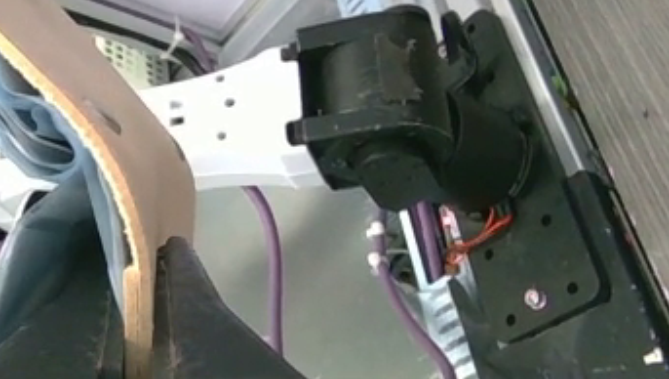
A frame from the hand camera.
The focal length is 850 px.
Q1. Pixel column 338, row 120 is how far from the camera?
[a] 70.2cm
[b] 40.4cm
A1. [b] 40.4cm

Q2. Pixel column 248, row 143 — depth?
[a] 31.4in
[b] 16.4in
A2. [b] 16.4in

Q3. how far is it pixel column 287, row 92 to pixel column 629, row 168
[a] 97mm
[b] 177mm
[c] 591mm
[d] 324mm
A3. [b] 177mm

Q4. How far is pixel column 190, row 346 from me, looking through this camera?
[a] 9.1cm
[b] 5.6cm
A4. [a] 9.1cm

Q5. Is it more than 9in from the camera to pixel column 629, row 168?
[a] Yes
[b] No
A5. [a] Yes

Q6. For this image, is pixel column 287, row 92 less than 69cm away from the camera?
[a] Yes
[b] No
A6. [a] Yes

